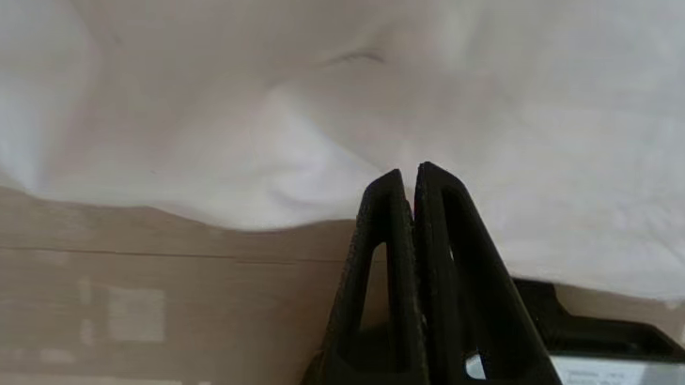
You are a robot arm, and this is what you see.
> Relative to the camera, is the spot at (618,373) farther off than the spot at (140,371)? (Y/N)
N
> In this image, is the spot at (143,378) over 180 cm away from the camera? (Y/N)
N
> the depth at the spot at (254,351)? Reply in plain English.
Approximately 78.0 cm.
